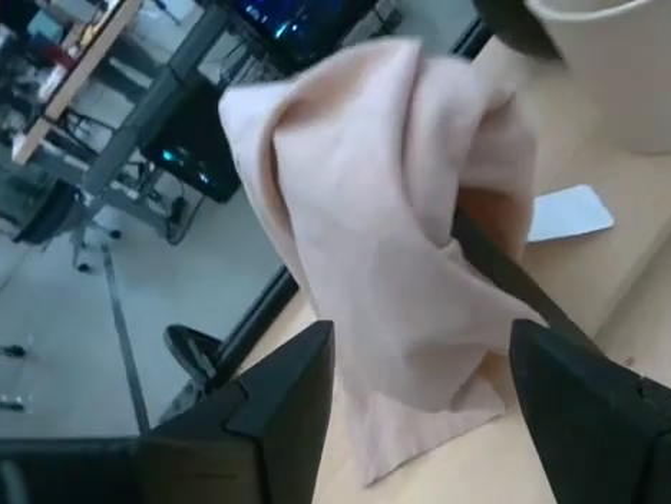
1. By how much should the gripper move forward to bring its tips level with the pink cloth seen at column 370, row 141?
1.6 inches
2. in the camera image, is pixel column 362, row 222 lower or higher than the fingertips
higher
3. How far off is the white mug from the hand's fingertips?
6.1 inches
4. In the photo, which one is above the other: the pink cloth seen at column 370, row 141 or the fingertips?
the pink cloth seen at column 370, row 141
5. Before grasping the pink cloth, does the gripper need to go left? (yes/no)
yes
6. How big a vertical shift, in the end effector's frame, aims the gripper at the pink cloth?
up 1.7 inches
